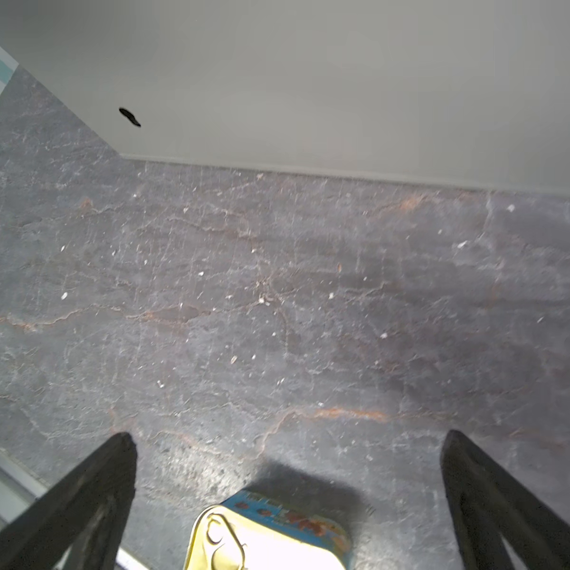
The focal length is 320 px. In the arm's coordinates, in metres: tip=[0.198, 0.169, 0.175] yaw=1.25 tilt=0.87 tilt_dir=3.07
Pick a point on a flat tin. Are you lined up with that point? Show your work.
Flat tin: pixel (269, 538)
Spot straight below the gripper: (346, 422)
Error right in the picture ≈ -0.045 m
Error up in the picture ≈ -0.058 m
Picture right, in the arm's axes = (cos(yaw), sin(yaw)) = (cos(1.25), sin(1.25)) = (0.315, 0.949)
Picture up, in the arm's axes = (-sin(yaw), cos(yaw)) = (-0.949, 0.315)
Move = error right · picture right + error up · picture up = -0.045 · (0.315, 0.949) + (-0.058) · (-0.949, 0.315) = (0.041, -0.061) m
Target = tip + move = (0.198, 0.169) + (0.041, -0.061) = (0.239, 0.108) m
Length of the move = √(0.041² + (-0.061)²) = 0.073 m
Lined up (within 0.02 m)? 0.073 ≥ 0.02, so no
